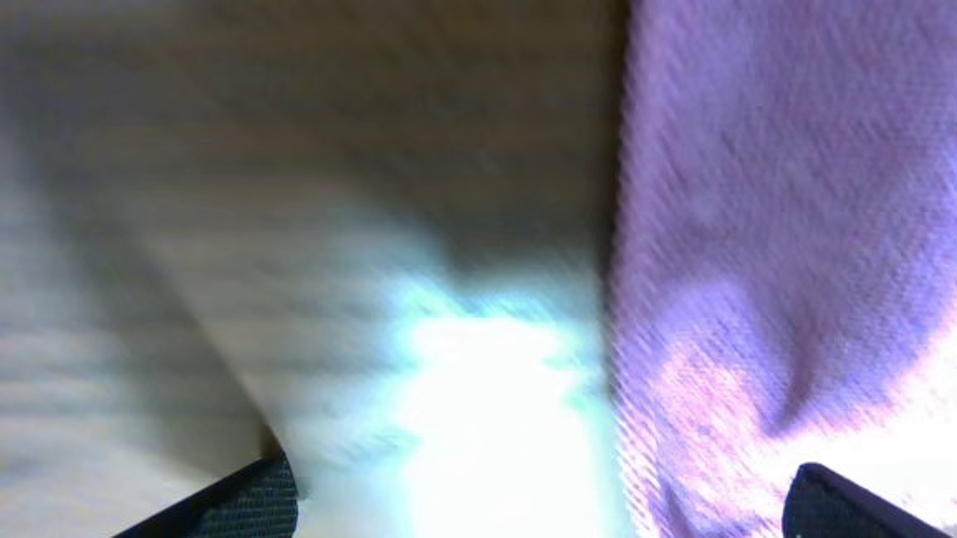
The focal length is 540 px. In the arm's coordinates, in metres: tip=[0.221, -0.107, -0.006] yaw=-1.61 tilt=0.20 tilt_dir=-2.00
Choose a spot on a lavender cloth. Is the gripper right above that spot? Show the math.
Lavender cloth: pixel (836, 270)
Going straight down, the gripper lands at: (521, 453)
Offset right in the image ≈ 0.053 m
Offset up in the image ≈ 0.037 m
Image right, in the arm's axes = (cos(yaw), sin(yaw)) = (cos(-1.61), sin(-1.61)) = (-0.039, -0.999)
Image up, in the arm's axes = (-sin(yaw), cos(yaw)) = (0.999, -0.039)
Move = offset right * image right + offset up * image up = 0.053 * (-0.039, -0.999) + 0.037 * (0.999, -0.039) = (0.035, -0.054) m
Target = tip + move = (0.221, -0.107) + (0.035, -0.054) = (0.256, -0.161) m
Distance to move = sqrt(0.035^2 + (-0.054)^2) = 0.064 m
Lined up (within 0.02 m)? 0.064 >= 0.02, so no
